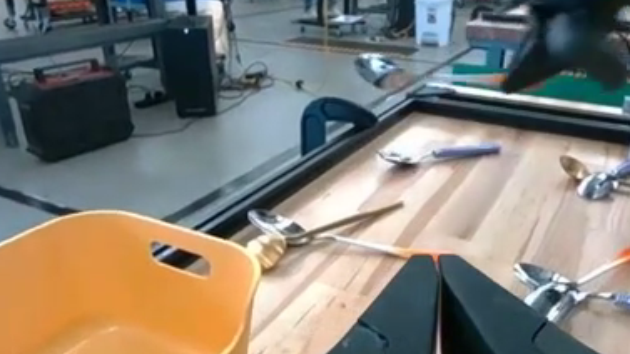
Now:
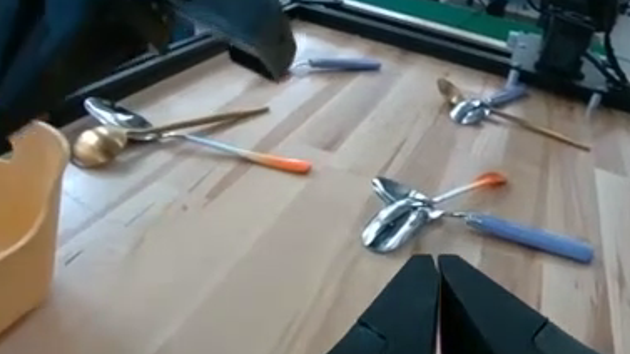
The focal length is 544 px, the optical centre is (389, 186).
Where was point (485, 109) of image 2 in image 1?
[613, 181]
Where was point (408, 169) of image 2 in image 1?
[544, 251]
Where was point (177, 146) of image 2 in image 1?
[328, 246]
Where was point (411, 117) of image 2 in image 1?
[539, 197]
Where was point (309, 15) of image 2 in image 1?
[426, 108]
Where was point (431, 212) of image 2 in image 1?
[577, 295]
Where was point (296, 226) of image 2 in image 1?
hidden
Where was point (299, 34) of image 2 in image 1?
[420, 127]
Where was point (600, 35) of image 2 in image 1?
out of view
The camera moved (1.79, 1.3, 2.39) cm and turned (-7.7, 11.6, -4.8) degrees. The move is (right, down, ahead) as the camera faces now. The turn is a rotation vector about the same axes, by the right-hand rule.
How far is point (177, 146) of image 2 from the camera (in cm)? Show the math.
Same point in image 1: (328, 246)
Lens distortion: small
Corrected for the turn = (328, 246) rotated by (7.7, -11.6, 4.8) degrees = (211, 163)
Disparity in x = 211 - 177 = 34 px
Pixels from centre = 211 - 389 = -178 px
Depth = (focal length * move right - pixels from centre * move ahead) / disparity = (544 * 1.79 - (-178) * 2.39) / 34 = (973.76 - (-425.42)) / 34 = 1399.18 / 34 = 41.2 cm
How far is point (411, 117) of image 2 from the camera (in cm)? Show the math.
Same point in image 1: (539, 197)
Lens distortion: small
Corrected for the turn = (539, 197) rotated by (7.7, -11.6, 4.8) degrees = (427, 132)
Disparity in x = 427 - 411 = 16 px
Pixels from centre = 427 - 389 = 38 px
Depth = (focal length * move right - pixels from centre * move ahead) / disparity = (544 * 1.79 - 38 * 2.39) / 16 = (973.76 - 90.82) / 16 = 882.94 / 16 = 55.2 cm
